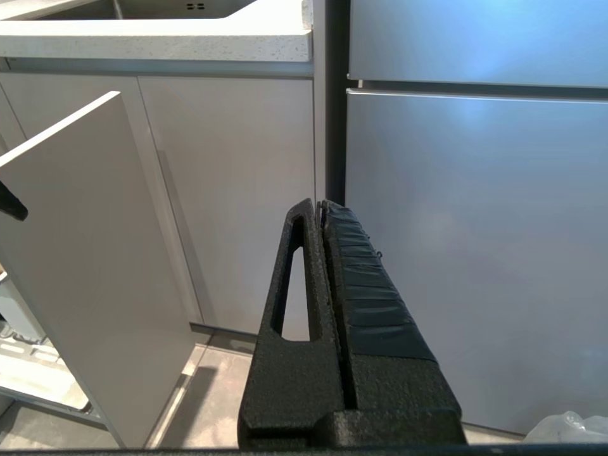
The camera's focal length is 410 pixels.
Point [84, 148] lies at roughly 0.56m from the camera.
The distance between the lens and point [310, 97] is 0.61m.
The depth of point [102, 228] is 0.62m.
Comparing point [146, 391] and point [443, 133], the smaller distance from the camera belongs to point [443, 133].
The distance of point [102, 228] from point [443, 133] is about 0.51m.
